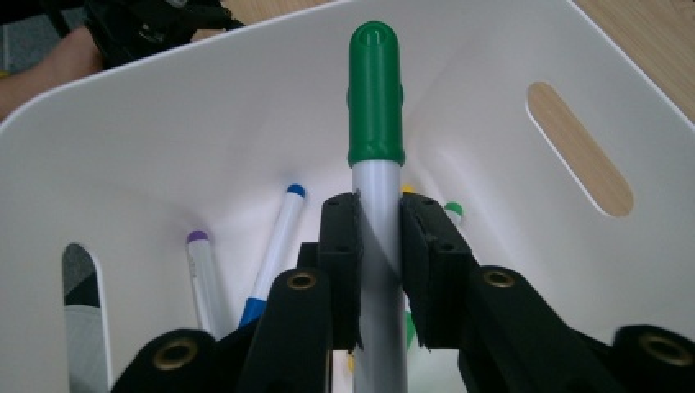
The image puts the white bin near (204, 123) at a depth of 0.195 m.
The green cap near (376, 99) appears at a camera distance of 0.099 m.
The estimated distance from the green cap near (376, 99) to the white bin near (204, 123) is 0.131 m.
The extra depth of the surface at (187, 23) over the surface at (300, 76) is 0.072 m.
